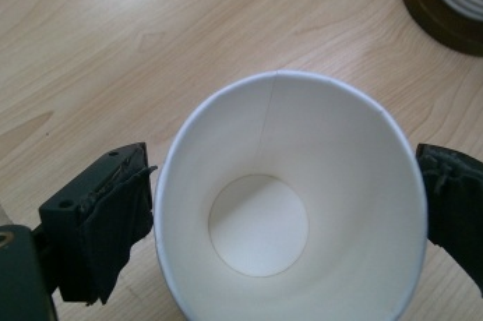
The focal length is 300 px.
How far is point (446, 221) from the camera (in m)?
0.079
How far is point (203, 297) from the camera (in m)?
0.080
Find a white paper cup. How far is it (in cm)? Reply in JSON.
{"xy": [291, 232], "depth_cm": 16.1}
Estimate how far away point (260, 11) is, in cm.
20.7
